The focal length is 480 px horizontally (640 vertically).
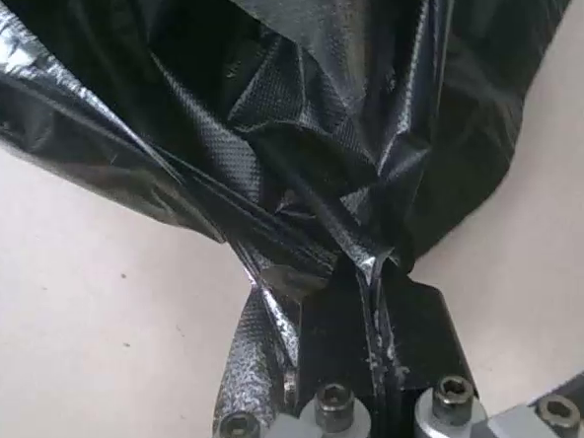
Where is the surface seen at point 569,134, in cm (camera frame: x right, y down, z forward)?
(22.0, -5.0, 36.6)

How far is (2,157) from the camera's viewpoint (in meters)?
0.382

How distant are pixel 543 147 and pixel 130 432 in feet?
1.581

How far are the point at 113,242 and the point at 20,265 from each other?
90mm

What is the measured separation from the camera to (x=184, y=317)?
459 mm

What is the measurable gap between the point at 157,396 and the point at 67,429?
0.392ft

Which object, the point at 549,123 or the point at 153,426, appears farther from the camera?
the point at 153,426

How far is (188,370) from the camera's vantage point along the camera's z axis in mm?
494

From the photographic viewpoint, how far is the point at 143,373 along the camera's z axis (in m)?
0.498

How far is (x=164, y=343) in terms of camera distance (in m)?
0.477

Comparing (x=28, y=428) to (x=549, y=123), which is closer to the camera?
(x=549, y=123)

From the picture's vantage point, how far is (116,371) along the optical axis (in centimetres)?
49.6

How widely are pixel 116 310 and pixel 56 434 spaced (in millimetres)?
186

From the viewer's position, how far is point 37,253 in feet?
1.393

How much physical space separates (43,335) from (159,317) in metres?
0.118

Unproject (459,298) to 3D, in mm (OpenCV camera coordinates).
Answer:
(162, 58, 447)

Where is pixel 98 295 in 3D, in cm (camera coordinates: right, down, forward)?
(-17.9, 5.4, 44.7)

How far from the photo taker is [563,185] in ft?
1.271

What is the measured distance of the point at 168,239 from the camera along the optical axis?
41.5cm

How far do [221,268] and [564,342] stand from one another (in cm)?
36.2
